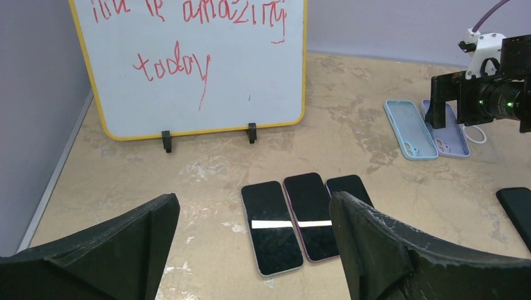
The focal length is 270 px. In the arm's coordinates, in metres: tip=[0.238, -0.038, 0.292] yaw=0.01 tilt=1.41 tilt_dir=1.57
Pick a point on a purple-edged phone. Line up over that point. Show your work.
Purple-edged phone: at (309, 200)
Where the gripper would land: (241, 276)
Gap right in the picture ≈ 0.106 m
Gap up in the picture ≈ 0.120 m
Picture right, in the arm's axes = (cos(yaw), sin(yaw)) = (cos(0.01), sin(0.01)) = (1.000, 0.010)
Picture up, in the arm's axes = (-sin(yaw), cos(yaw)) = (-0.010, 1.000)
Move = gap right × picture right + gap up × picture up = 0.106 × (1.000, 0.010) + 0.120 × (-0.010, 1.000) = (0.105, 0.121) m
Goal = tip + move = (0.238, -0.038) + (0.105, 0.121) = (0.343, 0.083) m
Length of the move = √(0.105² + 0.121²) = 0.160 m
Already lined up (within 0.02 m)? 0.160 ≥ 0.02, so no
